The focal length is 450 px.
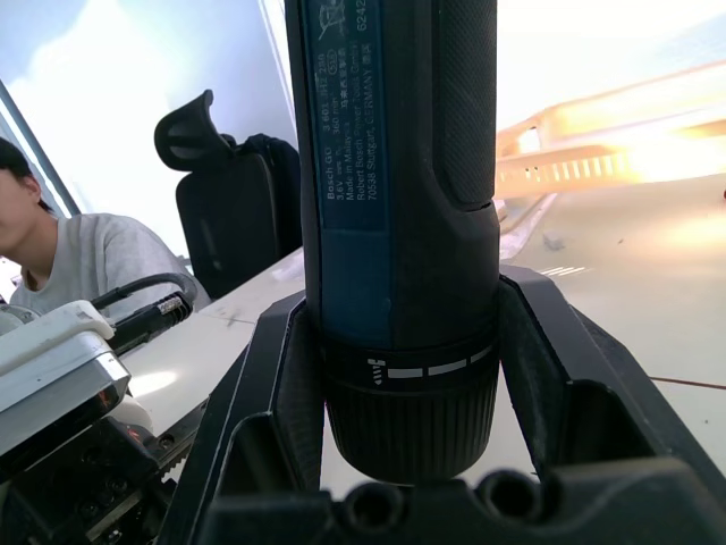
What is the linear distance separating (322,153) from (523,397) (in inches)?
2.04

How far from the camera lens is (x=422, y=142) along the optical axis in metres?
0.07

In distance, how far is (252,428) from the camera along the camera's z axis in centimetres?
6.0

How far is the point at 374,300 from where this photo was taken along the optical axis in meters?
0.07

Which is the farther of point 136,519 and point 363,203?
point 136,519

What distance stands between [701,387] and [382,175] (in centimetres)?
28.6

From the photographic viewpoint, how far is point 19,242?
0.84 metres

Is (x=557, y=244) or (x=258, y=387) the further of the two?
(x=557, y=244)

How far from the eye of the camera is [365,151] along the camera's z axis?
0.07 metres

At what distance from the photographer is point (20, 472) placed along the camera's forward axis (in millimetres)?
129

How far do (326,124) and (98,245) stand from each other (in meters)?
0.94

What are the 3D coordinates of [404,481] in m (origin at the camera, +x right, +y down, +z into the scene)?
(0.008, 0.043, 0.090)

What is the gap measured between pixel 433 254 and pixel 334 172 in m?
0.02

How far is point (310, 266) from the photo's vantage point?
3.12 inches

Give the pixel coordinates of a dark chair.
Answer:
(233, 193)

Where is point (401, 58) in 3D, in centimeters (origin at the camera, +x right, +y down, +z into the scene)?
(0.5, -2.9, 6.1)

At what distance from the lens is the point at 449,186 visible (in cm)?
6.9

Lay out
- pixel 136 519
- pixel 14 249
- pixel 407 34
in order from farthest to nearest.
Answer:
pixel 14 249 > pixel 136 519 > pixel 407 34
